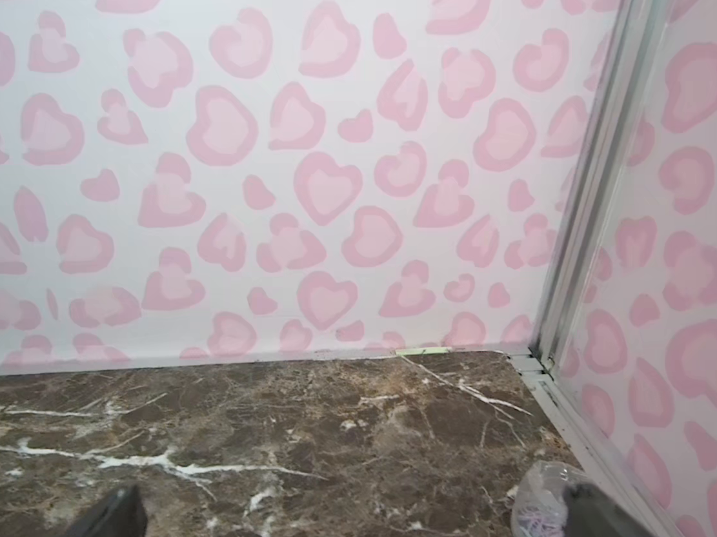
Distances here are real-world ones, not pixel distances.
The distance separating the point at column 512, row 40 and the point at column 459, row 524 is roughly 420 millimetres.
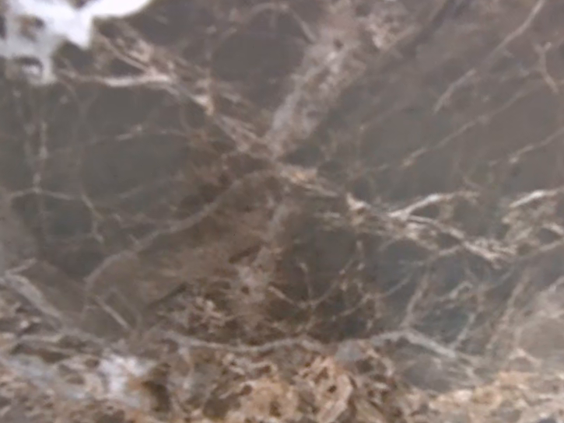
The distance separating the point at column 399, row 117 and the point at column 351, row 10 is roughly 17 millimetres.
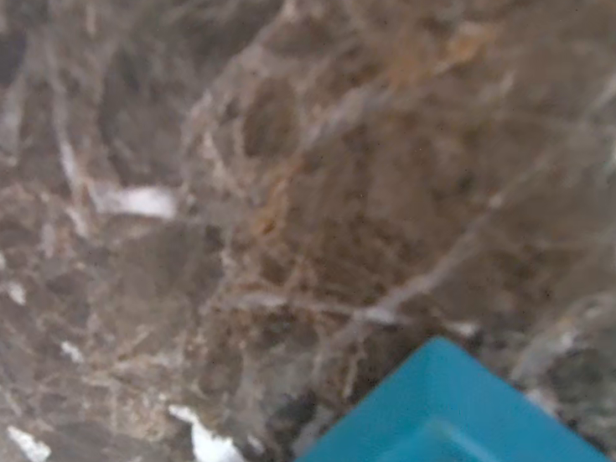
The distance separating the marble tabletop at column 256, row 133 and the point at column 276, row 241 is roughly 12 millimetres.
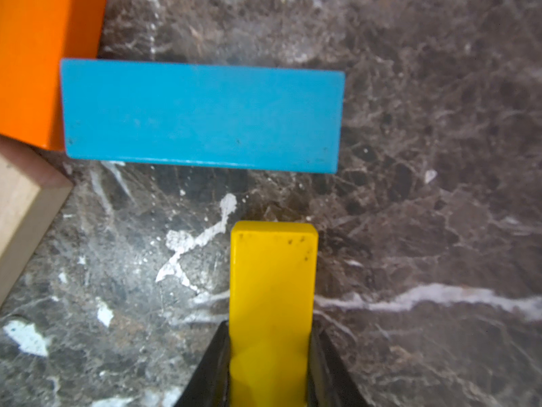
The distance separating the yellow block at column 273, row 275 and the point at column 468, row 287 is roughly 82 millimetres.
